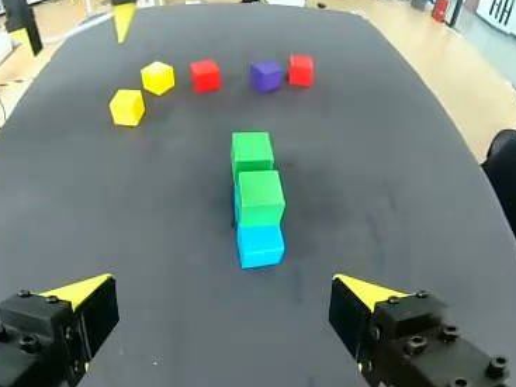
If this image were rotated a full 360 degrees, on which side of the purple cube located at 267,73 would the yellow cube located at 127,107 be, right or left?
Left.
Would the lens need a shorter focus distance for the green cube located at 260,207 than for the purple cube located at 267,73?
Yes.
If the arm must stay on the far side of the green cube located at 260,207 from the yellow cube located at 127,107, which side of the green cube located at 260,207 should it be on, left or right?
Right.
Would it be incorrect to say the green cube located at 260,207 sits farther from the lens than the purple cube located at 267,73?
Yes.
